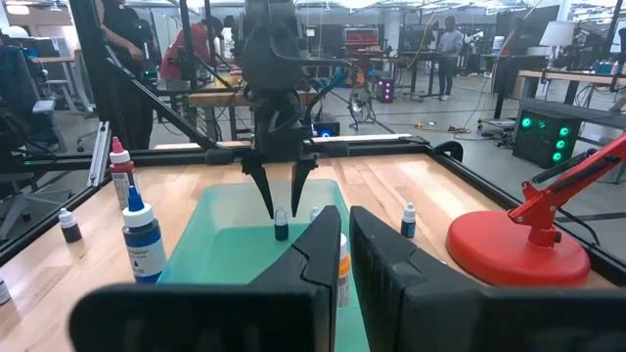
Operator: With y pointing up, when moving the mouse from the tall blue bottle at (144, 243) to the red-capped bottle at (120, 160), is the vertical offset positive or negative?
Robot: Positive
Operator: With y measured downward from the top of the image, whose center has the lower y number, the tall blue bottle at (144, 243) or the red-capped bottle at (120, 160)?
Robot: The red-capped bottle
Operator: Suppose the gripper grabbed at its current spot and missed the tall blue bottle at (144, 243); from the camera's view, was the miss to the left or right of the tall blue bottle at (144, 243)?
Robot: Right
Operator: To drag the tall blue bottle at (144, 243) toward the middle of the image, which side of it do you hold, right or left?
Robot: Right
